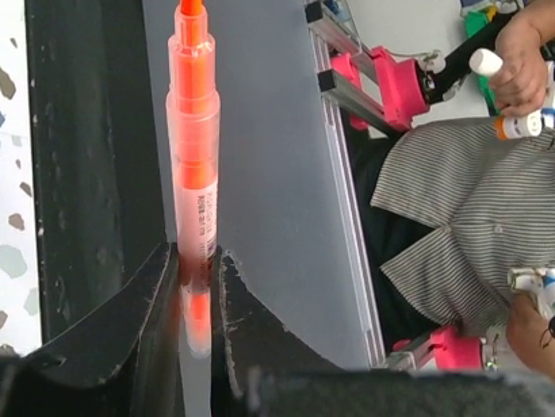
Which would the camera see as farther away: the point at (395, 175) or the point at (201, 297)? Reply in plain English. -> The point at (395, 175), by depth.
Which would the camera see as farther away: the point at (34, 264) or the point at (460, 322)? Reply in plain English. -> The point at (460, 322), by depth.
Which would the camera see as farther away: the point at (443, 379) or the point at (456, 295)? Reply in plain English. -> The point at (456, 295), by depth.
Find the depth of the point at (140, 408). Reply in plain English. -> I'd estimate 6.3 centimetres.
